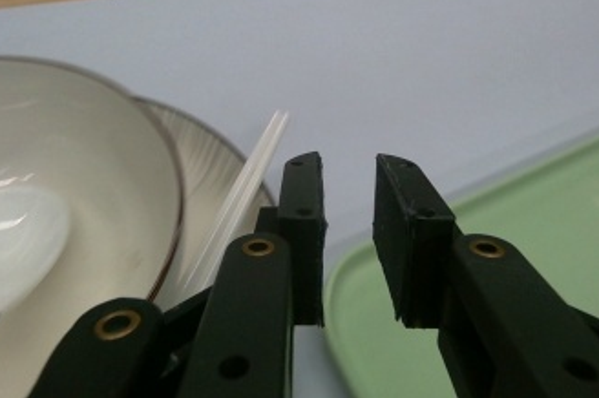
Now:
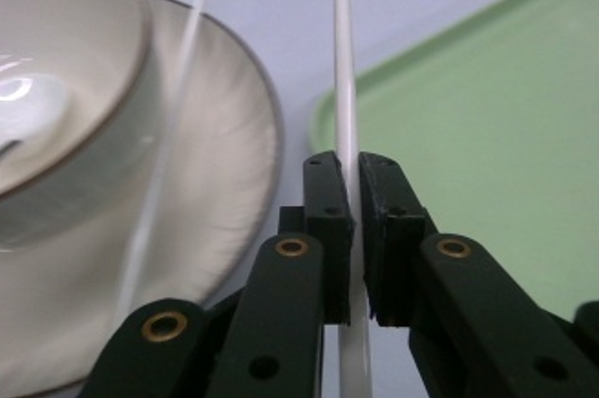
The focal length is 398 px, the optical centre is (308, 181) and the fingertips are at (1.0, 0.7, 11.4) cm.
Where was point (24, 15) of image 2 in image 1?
[24, 134]
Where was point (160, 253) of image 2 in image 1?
out of view
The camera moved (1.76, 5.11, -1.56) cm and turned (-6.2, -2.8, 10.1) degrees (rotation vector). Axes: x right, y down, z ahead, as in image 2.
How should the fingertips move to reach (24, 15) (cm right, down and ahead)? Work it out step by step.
Same point in image 1: (24, 134)
Lens distortion: small
Without the rotation = (24, 134) rotated by (6.2, 2.8, -10.1) degrees = (42, 140)
Shift in y = 140 − 15 = 125 px
Pixels from centre = 140 − 181 = -41 px
Depth = (focal length × move down − pixels from centre × move ahead) ÷ shift = (398 × 5.11 − (-41) × (-1.56)) ÷ 125 = (2033.78 − 63.96) ÷ 125 = 1969.82 ÷ 125 = 15.8 cm
Right of the camera ≈ -11.4 cm
Down from the camera ≈ -6.7 cm
From the fingertips = (right, down, depth) − fingertips = (-11.4, -6.7, 15.8) − (1.0, 0.7, 11.4) = (-12.4, -7.4, 4.4) cm
Between the fingers? no
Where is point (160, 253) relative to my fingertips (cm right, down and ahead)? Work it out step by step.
Same point in image 1: out of view, so can't triangulate
Depth ≈ 16.3 cm
Right of the camera = (x − centre x) × depth ÷ focal length = (160 − 308) × 16.3 ÷ 398 = -6.1 cm
Down from the camera = (y − centre y) × depth ÷ focal length = (253 − 181) × 16.3 ÷ 398 = 2.9 cm
From the fingertips = (right, down, depth) − fingertips = (-6.1, 2.9, 16.3) − (1.0, 0.7, 11.4) = (-7.1, 2.2, 4.9) cm
Between the fingers? no
